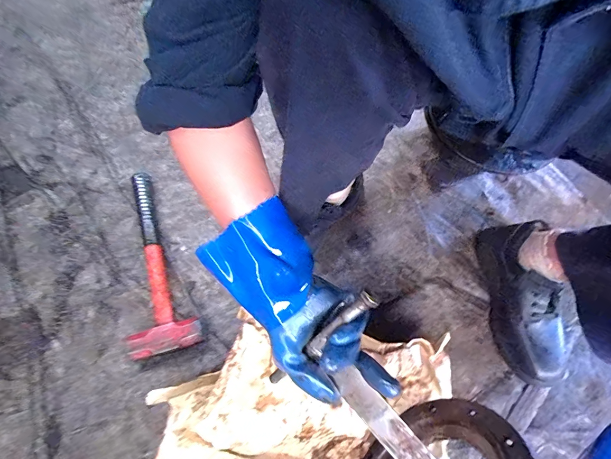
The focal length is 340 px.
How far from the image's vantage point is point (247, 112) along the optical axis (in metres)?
0.313

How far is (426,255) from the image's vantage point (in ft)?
2.009

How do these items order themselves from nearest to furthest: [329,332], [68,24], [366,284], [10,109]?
[329,332]
[366,284]
[10,109]
[68,24]

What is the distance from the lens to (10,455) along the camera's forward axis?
0.471 metres

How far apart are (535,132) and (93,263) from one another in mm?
637

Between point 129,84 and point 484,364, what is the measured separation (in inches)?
33.94

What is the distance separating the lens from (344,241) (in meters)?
0.618

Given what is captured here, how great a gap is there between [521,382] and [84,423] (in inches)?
26.04

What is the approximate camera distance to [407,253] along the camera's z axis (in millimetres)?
614

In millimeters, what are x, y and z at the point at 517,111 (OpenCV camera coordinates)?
(144, -80, 230)

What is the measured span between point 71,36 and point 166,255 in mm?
547

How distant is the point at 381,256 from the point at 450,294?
0.442 feet

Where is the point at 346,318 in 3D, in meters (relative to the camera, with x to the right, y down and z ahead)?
(0.039, 0.085, 0.322)

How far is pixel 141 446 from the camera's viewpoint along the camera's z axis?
48.1 cm

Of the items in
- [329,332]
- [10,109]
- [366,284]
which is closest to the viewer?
[329,332]

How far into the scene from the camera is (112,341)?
53.3 cm

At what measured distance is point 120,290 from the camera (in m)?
0.562

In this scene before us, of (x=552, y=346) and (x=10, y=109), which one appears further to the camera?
(x=10, y=109)

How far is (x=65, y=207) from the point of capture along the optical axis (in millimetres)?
608

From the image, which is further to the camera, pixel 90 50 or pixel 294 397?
pixel 90 50

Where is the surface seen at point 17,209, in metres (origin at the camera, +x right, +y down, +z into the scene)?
(-0.513, -0.035, 0.603)

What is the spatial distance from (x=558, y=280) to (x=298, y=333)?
411 millimetres

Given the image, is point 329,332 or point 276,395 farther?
point 276,395
